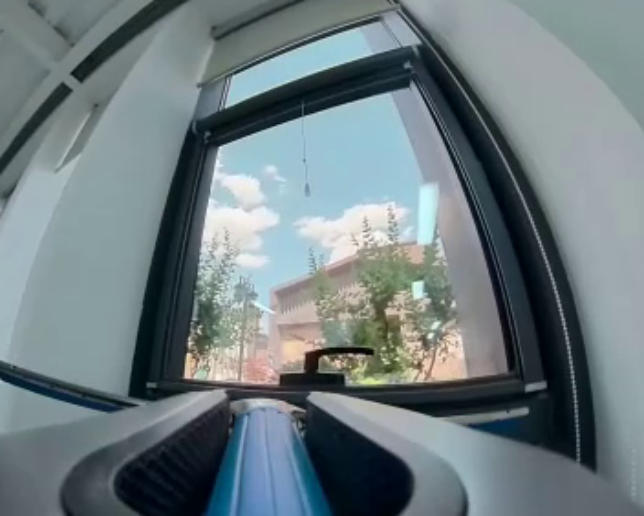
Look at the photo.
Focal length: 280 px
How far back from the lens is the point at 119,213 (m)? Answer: 0.506 m
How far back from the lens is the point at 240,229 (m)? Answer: 0.712 m
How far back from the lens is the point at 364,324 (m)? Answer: 0.530 m
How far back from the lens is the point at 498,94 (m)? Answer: 0.396 m
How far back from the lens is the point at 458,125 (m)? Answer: 0.517 m
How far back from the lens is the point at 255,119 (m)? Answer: 0.742 m
